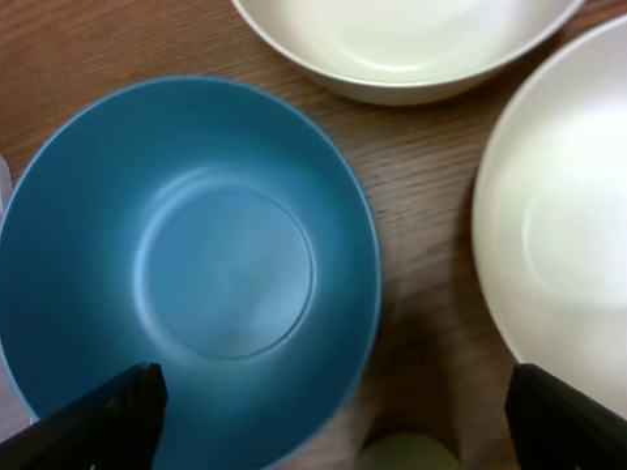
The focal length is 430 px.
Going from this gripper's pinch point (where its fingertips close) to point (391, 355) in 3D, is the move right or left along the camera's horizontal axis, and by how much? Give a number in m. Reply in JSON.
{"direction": "right", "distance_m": 0.037}

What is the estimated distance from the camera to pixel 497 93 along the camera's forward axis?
0.720ft

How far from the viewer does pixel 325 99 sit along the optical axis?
23.5 centimetres

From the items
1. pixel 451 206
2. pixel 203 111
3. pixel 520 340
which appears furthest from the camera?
pixel 451 206

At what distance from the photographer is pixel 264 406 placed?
0.678 feet

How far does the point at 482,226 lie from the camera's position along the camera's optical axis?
163 mm

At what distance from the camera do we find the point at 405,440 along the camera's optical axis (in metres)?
0.209

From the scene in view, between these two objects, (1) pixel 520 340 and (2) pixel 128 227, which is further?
(2) pixel 128 227

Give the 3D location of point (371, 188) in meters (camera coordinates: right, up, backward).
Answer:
(0.031, 0.025, -0.227)

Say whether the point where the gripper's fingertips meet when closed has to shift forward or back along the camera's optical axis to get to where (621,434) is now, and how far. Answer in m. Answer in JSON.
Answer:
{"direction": "back", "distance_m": 0.034}

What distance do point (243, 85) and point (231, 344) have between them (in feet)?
0.446

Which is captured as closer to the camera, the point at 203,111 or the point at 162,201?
the point at 203,111

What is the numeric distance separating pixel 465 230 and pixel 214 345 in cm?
14.8

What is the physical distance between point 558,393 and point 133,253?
0.730 ft

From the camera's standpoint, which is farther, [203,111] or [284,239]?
[284,239]

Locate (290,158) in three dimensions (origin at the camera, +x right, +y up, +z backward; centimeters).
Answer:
(-1.1, 3.8, -21.0)

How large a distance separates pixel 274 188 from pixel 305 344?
84mm

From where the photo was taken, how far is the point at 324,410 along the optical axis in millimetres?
165

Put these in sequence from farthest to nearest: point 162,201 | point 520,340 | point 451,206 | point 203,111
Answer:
point 162,201
point 451,206
point 203,111
point 520,340

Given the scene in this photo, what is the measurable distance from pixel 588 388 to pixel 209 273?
19.6 cm

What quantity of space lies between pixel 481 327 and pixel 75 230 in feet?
0.691

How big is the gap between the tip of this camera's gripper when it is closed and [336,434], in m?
0.144

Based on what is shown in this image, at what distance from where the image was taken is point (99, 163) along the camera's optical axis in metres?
0.207

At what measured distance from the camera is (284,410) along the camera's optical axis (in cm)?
19.4

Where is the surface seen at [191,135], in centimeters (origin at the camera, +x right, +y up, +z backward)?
(-6.1, 5.0, -21.4)

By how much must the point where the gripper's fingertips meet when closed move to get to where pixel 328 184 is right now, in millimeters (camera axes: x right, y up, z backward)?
(4, 57, -99)

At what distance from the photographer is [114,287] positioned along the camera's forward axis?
0.771ft
